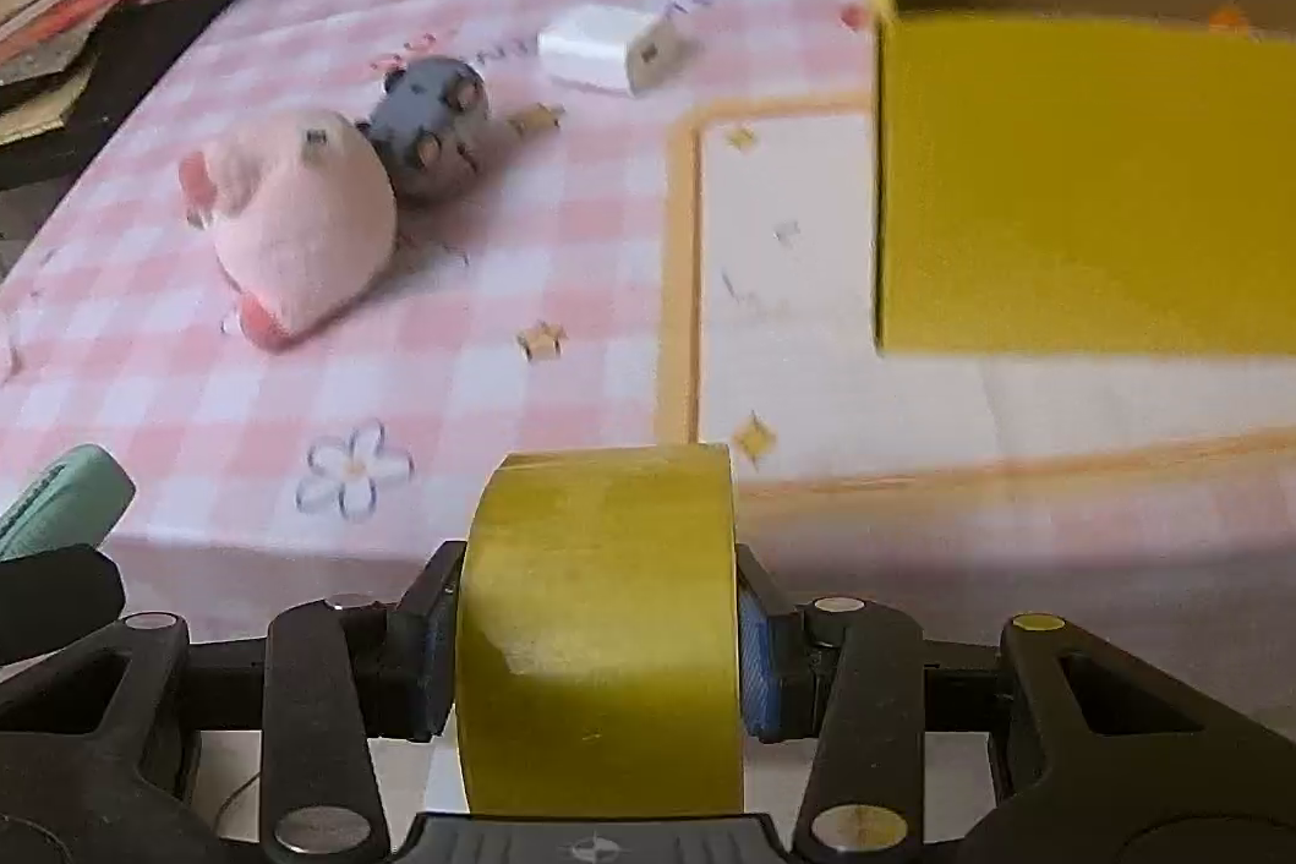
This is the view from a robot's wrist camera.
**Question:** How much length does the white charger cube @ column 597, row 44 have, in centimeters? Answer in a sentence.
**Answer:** The maximum extent of the white charger cube @ column 597, row 44 is roughly 6.7 cm.

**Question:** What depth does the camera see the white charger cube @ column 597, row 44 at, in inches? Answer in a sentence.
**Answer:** The white charger cube @ column 597, row 44 is at a depth of 16.1 in.

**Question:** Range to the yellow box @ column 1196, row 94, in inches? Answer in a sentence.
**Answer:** The range from the camera to the yellow box @ column 1196, row 94 is 7.4 in.

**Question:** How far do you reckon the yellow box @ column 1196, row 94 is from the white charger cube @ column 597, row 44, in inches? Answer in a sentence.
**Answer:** Measured in 3D, the distance from the yellow box @ column 1196, row 94 to the white charger cube @ column 597, row 44 is 10.9 in.

